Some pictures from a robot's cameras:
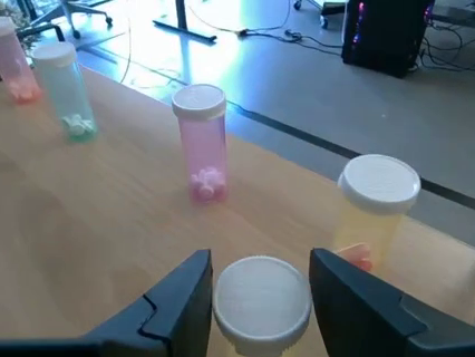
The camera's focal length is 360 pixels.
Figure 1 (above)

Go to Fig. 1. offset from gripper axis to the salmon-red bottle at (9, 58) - Left by 18.4 centimeters, then up by 6.2 centimeters
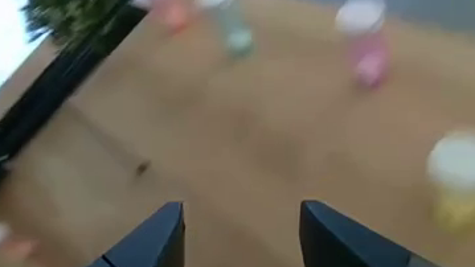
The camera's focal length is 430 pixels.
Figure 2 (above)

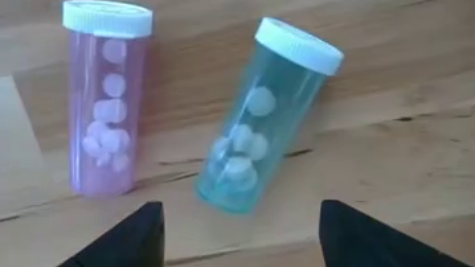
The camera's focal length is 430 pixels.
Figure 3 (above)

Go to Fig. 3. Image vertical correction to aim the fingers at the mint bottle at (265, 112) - Up
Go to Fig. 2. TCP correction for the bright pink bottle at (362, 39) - Right by 8.2 centimeters, then up by 2.4 centimeters
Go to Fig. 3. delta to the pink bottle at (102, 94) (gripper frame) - Left by 4.5 centimeters, then up by 2.2 centimeters, then forward by 4.0 centimeters
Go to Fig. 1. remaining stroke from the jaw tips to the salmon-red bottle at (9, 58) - 20.1 centimeters
